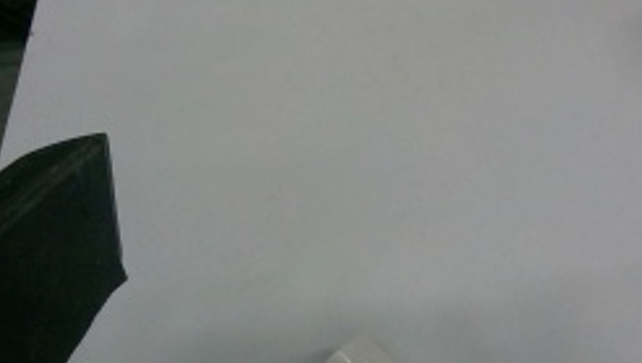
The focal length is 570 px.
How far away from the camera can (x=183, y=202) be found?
22.2 centimetres

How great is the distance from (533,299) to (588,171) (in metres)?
0.070

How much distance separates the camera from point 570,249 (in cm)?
20.8

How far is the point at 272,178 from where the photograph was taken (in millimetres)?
230

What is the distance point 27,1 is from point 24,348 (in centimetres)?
149.4

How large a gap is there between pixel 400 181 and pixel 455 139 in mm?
35

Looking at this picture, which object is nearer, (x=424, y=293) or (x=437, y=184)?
(x=424, y=293)

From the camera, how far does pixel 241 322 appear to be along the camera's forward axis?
0.624 feet

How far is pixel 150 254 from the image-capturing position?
20.7cm

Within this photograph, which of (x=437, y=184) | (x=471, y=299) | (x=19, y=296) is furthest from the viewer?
(x=437, y=184)

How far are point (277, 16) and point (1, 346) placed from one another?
262mm

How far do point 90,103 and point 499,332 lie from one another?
19.8cm

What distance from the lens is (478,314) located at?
191 millimetres

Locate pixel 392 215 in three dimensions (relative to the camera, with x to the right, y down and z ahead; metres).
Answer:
(0.028, 0.013, 0.218)

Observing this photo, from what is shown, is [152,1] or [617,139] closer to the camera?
[617,139]

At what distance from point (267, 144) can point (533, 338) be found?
12.6 centimetres

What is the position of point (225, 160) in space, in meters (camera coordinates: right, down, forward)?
(-0.039, -0.009, 0.236)

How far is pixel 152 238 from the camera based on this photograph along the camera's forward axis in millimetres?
211

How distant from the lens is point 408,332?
0.187 metres

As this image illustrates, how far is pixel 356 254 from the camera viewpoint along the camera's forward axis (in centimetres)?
20.7

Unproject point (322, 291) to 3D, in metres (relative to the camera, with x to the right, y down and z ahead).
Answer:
(0.001, 0.037, 0.197)

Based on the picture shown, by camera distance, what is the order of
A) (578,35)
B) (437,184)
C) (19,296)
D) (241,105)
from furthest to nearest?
(578,35) > (241,105) > (437,184) > (19,296)

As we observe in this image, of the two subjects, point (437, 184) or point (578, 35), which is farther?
point (578, 35)
